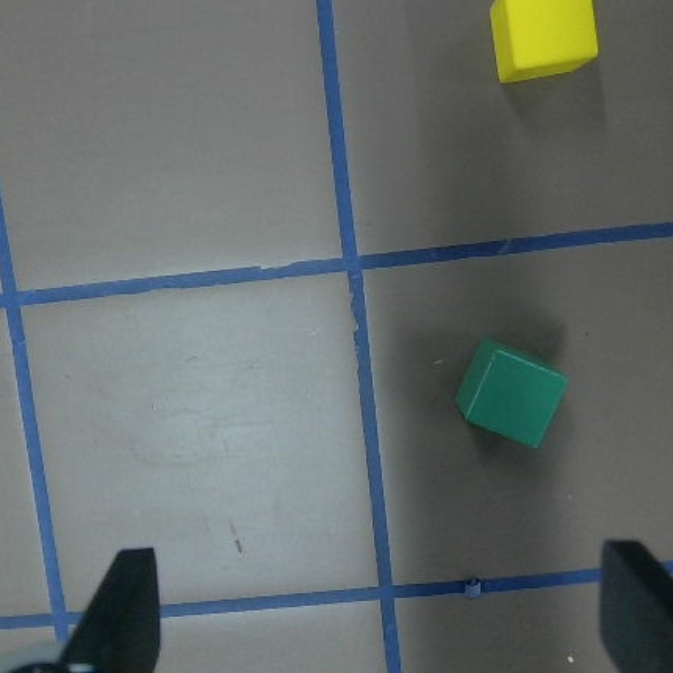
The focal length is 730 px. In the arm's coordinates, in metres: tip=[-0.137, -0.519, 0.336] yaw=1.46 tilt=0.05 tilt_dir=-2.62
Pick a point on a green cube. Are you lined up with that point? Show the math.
Green cube: at (509, 395)
Going straight down, the gripper lands at: (355, 347)
Offset right in the picture ≈ 0.094 m
Offset up in the picture ≈ -0.025 m
Picture right, in the arm's axes = (cos(yaw), sin(yaw)) = (cos(1.46), sin(1.46)) = (0.111, 0.994)
Picture up, in the arm's axes = (-sin(yaw), cos(yaw)) = (-0.994, 0.111)
Move = offset right × picture right + offset up × picture up = 0.094 × (0.111, 0.994) + (-0.025) × (-0.994, 0.111) = (0.035, 0.091) m
New position = tip + move = (-0.137, -0.519) + (0.035, 0.091) = (-0.102, -0.428) m
Distance to move = √(0.035² + 0.091²) = 0.097 m
Lined up (within 0.02 m)? 0.097 ≥ 0.02, so no
